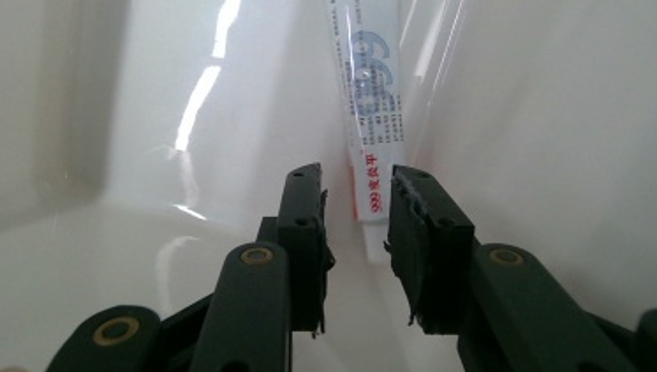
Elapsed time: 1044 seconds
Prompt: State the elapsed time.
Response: The elapsed time is 1044 seconds.

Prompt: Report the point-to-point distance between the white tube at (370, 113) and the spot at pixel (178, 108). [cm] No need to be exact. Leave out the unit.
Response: 8

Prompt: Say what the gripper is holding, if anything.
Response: Nothing clearly held

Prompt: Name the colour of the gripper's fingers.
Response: Black

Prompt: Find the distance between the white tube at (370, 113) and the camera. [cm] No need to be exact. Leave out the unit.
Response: 16

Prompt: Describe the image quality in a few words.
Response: Slightly soft, with bright reflections

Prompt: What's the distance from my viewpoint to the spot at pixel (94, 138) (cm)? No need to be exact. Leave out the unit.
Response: 16

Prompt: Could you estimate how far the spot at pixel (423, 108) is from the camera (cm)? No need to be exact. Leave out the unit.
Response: 16

